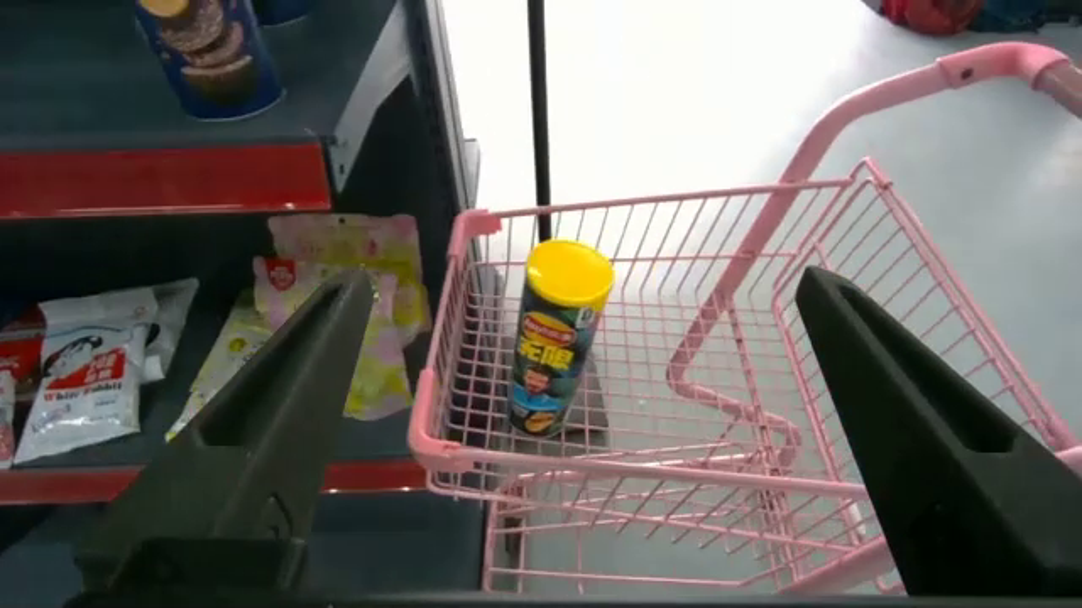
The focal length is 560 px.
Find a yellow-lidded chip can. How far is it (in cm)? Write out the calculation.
Location: (568, 271)
Opposite edges: (518, 326), (589, 350)
Size in the image = √((589 - 518)² + (350 - 326)²) = 75 px
True size ≈ 6.2 cm
Distance = focal length × true size / size in the image = 560 × 6.2 / 75 = 46.3 cm
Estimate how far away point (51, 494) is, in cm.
67.7
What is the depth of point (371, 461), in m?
0.660
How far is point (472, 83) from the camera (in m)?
2.309
